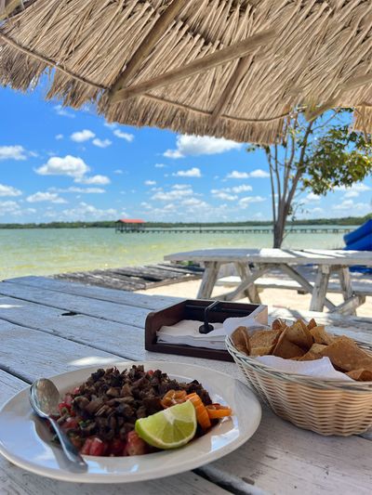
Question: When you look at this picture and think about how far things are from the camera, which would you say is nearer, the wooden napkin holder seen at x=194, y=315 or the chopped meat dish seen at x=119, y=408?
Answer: chopped meat dish

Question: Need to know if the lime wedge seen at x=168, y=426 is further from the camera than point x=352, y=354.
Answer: No.

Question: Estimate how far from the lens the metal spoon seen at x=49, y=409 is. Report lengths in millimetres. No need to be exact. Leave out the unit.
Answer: 571

